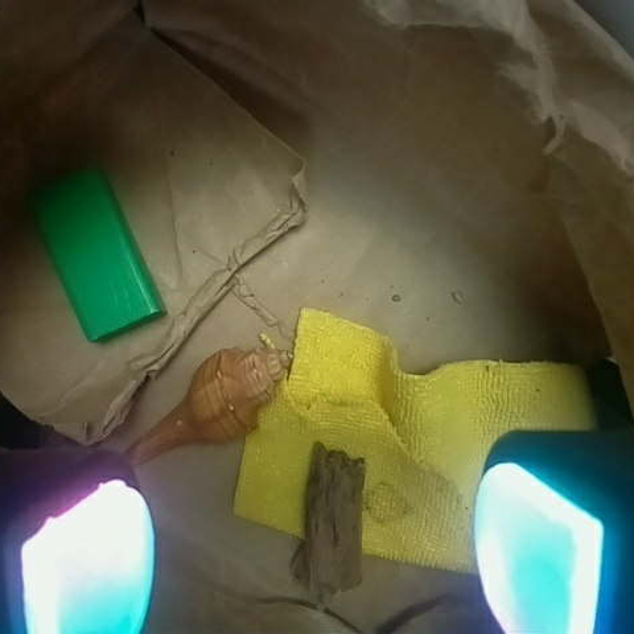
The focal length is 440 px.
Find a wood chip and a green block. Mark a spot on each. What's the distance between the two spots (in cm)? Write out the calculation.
Wood chip: at (332, 519), depth: about 16.4 cm
Green block: at (95, 255), depth: about 16.0 cm
Gap across the image: about 13.3 cm
Depth gap = 16.4 - 16.0 = 0.4 cm
Straight-line distance = sqrt(gap across the image^2 + depth gap^2) = sqrt(13.3^2 + 0.4^2) = 13.3 cm
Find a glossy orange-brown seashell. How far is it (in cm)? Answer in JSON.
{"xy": [218, 398], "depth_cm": 15.7}
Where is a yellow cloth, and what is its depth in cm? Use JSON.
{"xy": [415, 423], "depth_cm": 16.1}
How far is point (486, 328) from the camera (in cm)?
19.0
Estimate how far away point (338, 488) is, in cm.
16.5
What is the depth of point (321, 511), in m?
0.166
